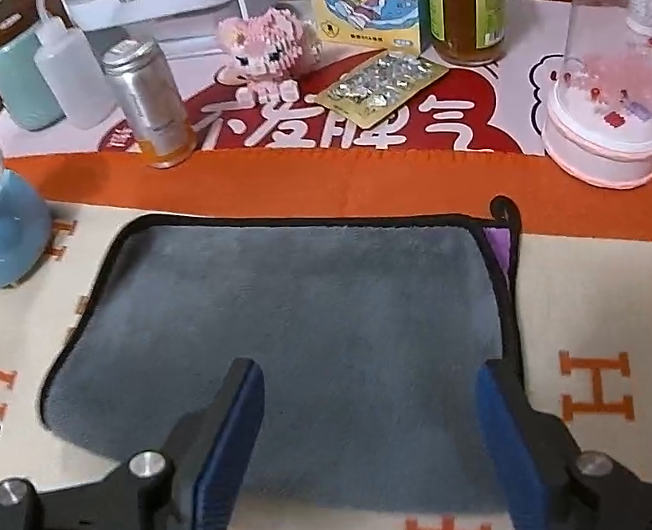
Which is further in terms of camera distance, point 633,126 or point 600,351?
point 633,126

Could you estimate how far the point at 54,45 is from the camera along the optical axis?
0.41 m

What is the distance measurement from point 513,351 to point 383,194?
0.510ft

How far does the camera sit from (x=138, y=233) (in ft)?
1.17

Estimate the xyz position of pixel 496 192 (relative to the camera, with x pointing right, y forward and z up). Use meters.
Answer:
(0.124, 0.339, 0.053)

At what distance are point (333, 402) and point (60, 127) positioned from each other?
1.555ft

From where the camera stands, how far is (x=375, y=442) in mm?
237

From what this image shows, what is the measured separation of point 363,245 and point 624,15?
0.23 meters

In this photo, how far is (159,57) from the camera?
0.35 meters

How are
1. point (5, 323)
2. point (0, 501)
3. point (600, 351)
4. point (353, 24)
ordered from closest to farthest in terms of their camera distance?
point (0, 501) → point (600, 351) → point (5, 323) → point (353, 24)

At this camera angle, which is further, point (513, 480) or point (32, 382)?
point (32, 382)

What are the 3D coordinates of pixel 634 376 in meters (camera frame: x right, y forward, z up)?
(0.181, 0.243, -0.069)

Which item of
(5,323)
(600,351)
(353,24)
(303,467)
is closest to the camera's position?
(303,467)

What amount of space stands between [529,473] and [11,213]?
0.41 meters

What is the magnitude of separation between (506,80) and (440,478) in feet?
1.17

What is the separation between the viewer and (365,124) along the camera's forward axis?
39.8 cm

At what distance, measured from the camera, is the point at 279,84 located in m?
0.43

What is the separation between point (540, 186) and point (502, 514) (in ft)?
0.76

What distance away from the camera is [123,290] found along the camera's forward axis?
13.19 inches

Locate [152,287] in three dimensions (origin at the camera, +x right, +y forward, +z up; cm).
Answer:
(-12.4, 33.3, -1.7)

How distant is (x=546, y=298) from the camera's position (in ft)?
0.93

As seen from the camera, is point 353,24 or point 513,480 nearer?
point 513,480

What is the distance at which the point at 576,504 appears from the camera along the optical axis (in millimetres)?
73
